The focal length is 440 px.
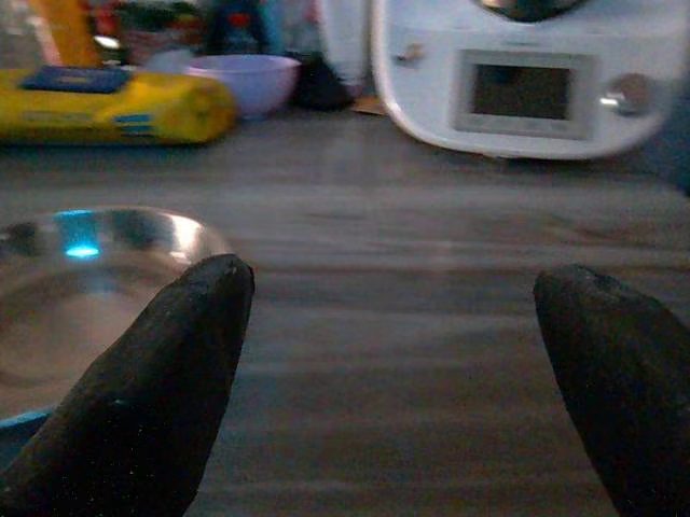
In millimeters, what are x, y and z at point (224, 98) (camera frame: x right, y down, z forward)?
(-127, -164, 465)

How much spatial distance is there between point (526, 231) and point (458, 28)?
0.23 m

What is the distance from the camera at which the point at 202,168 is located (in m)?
0.39

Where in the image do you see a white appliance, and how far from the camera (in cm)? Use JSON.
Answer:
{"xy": [516, 75], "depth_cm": 39.9}

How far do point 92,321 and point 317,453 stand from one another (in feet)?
0.42

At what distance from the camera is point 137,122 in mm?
395

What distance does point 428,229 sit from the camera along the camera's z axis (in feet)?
0.98

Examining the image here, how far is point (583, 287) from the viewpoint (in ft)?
0.28

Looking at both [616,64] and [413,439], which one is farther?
[616,64]

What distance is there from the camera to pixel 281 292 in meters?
0.23

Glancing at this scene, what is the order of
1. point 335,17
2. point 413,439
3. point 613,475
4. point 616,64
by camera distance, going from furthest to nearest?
point 335,17 > point 616,64 > point 413,439 > point 613,475

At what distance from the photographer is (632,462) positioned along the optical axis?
6.8 centimetres

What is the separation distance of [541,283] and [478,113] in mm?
337

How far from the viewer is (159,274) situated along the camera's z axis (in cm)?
22.4

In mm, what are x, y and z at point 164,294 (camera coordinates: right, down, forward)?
(-32, 8, 79)

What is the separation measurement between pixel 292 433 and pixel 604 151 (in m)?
0.36

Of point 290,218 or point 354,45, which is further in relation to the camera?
point 354,45

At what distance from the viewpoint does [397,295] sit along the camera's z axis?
232 mm
